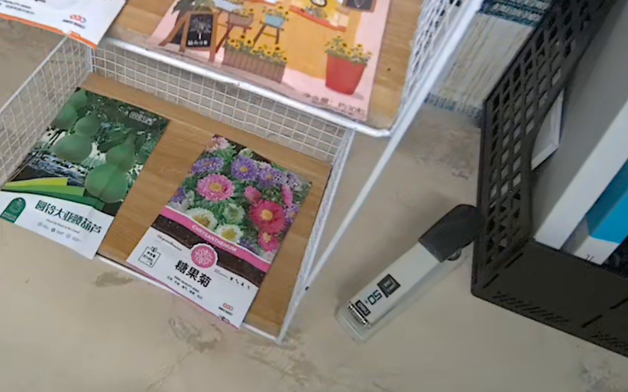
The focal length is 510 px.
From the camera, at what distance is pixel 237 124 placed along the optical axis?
573 mm

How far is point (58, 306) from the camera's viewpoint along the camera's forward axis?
414 mm

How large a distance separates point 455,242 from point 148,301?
0.276 metres

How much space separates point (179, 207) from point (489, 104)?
40.5 cm

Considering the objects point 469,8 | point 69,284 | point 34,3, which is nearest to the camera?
point 469,8

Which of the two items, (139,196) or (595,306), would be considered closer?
(139,196)

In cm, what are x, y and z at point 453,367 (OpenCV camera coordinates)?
(11.0, 13.5, 50.1)

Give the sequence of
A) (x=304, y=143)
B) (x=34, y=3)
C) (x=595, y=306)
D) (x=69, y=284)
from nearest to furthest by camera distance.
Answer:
(x=34, y=3) < (x=69, y=284) < (x=595, y=306) < (x=304, y=143)

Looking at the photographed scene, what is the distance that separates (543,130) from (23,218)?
484 millimetres

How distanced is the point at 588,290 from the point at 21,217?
49.3cm

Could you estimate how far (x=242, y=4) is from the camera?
286 mm

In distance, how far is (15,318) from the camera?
0.397 meters

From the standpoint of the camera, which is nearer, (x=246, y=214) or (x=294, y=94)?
(x=294, y=94)

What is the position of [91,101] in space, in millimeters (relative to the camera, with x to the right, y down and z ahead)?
(-246, -99, 529)

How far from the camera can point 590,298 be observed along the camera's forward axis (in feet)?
1.687

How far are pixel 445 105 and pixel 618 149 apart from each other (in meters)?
0.307

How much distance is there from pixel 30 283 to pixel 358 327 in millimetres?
293

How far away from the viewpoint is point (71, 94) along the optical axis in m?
0.531

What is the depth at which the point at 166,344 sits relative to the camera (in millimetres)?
429

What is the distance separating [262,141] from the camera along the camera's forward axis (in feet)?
1.868

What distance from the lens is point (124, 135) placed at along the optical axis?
51.4cm

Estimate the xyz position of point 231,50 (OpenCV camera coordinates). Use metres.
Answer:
(-0.043, -0.070, 0.262)

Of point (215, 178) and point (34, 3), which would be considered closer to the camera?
point (34, 3)
